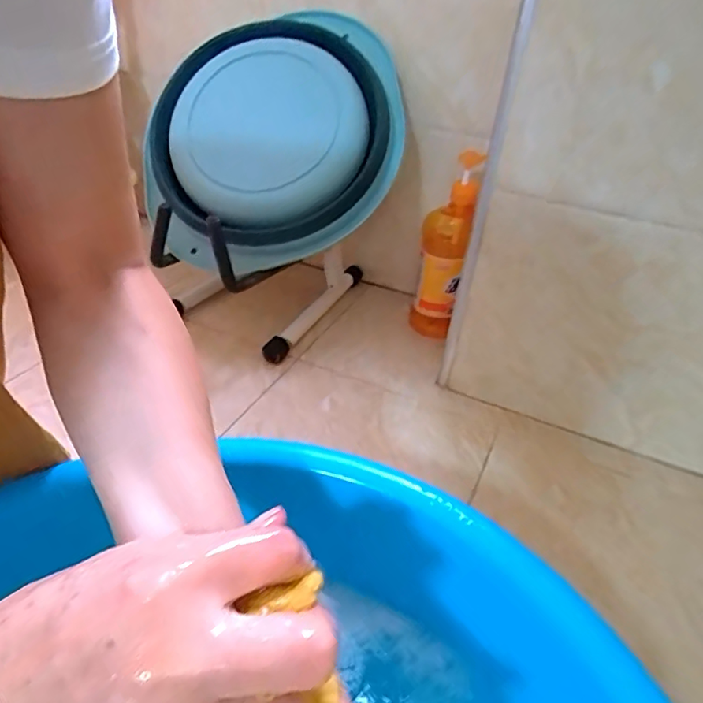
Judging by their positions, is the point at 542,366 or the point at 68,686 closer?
the point at 68,686

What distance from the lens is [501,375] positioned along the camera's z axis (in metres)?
0.70

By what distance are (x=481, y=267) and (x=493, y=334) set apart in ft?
0.30

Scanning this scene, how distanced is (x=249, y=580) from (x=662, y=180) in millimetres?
509

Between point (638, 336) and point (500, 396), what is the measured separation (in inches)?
7.38

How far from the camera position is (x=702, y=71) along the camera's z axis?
15.72 inches

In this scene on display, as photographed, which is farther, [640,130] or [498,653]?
[640,130]

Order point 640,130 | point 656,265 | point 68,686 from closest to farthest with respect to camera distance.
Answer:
1. point 68,686
2. point 640,130
3. point 656,265

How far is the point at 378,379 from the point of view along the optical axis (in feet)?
2.48

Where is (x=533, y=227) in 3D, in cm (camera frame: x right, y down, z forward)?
(19.3, -13.2, 55.9)

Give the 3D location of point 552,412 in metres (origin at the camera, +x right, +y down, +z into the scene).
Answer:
(0.260, 0.079, 0.680)

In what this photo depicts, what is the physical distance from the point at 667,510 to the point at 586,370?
0.576ft

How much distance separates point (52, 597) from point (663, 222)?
0.58 m

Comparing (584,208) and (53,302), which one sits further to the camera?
(584,208)

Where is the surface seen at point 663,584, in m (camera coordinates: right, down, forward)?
(0.310, 0.232, 0.524)

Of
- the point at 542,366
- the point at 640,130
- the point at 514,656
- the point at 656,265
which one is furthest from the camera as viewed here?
the point at 542,366

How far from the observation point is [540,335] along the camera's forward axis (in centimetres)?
64.5

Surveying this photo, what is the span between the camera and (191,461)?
264 millimetres

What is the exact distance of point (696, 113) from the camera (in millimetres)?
419

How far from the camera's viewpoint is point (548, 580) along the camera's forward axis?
32.2cm

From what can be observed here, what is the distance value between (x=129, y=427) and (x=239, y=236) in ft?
1.51

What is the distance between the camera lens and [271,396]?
0.71 metres

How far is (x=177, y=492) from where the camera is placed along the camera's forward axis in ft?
0.83
